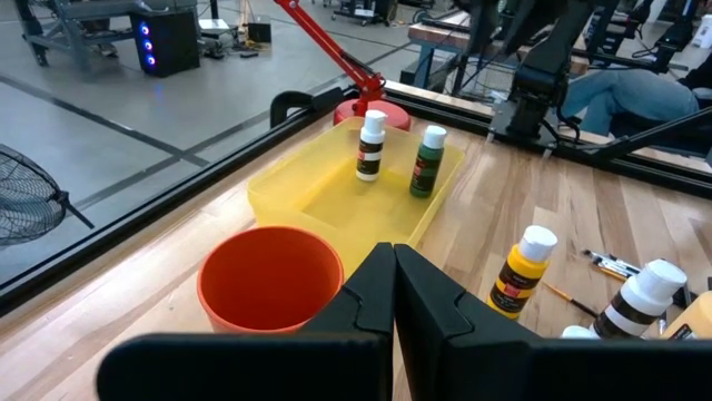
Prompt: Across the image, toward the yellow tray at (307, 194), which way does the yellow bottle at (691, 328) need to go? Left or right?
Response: left

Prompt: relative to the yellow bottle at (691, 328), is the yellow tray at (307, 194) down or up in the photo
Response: up

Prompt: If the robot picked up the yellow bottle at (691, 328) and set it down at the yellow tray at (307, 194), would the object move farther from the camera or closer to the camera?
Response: farther

